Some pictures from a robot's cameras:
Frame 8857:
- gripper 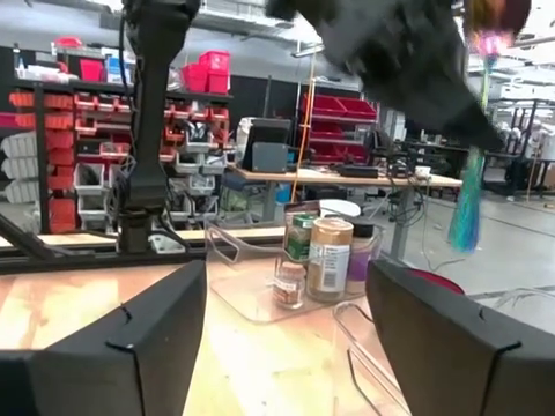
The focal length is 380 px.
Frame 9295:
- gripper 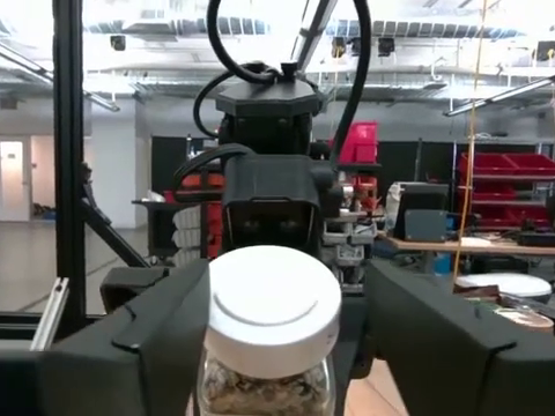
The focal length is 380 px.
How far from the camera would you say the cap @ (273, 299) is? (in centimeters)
10.8 centimeters.
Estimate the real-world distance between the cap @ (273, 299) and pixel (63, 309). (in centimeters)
58.2 centimeters.
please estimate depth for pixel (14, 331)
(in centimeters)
58.7 centimeters.
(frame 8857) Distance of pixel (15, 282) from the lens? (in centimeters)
50.6 centimeters.
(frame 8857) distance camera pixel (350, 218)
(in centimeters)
58.8 centimeters.
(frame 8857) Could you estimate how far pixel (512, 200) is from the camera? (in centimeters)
565.3 centimeters.
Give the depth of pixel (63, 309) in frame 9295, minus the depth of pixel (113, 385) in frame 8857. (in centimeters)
51.3 centimeters.
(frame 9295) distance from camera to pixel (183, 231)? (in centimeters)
278.7 centimeters.
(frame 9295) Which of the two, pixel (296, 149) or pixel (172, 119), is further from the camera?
Pixel (172, 119).
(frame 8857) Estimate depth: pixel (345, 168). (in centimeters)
261.9 centimeters.
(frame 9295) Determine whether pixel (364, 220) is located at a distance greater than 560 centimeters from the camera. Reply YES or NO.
NO.
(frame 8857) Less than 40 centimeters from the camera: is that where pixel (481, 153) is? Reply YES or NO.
YES.
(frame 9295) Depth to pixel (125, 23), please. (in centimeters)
352.8 centimeters.
